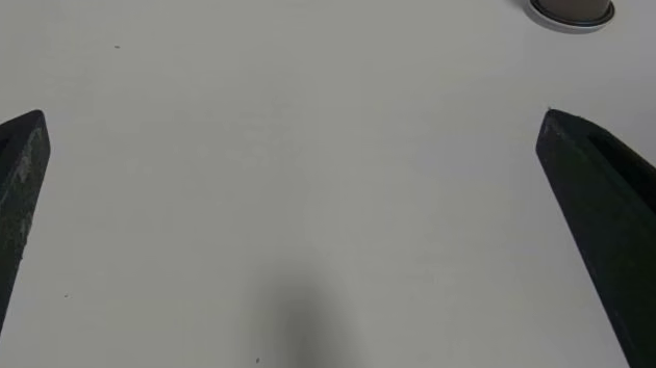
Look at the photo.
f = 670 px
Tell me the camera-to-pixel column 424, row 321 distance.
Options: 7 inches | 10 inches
10 inches
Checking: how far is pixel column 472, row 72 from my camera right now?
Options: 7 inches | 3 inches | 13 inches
13 inches
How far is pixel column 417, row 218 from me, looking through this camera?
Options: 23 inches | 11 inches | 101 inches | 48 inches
11 inches
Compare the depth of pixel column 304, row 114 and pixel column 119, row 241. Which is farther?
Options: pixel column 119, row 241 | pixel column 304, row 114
pixel column 304, row 114
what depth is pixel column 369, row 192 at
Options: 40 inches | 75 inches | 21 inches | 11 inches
11 inches
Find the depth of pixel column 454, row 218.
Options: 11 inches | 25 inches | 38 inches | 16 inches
11 inches
